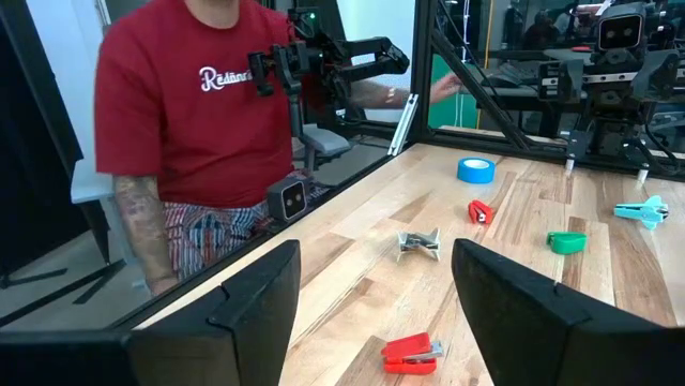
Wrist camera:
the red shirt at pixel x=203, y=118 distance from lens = 517 mm.
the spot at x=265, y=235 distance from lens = 433 mm.
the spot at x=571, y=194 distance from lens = 514 mm.
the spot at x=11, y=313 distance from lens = 1134 mm.
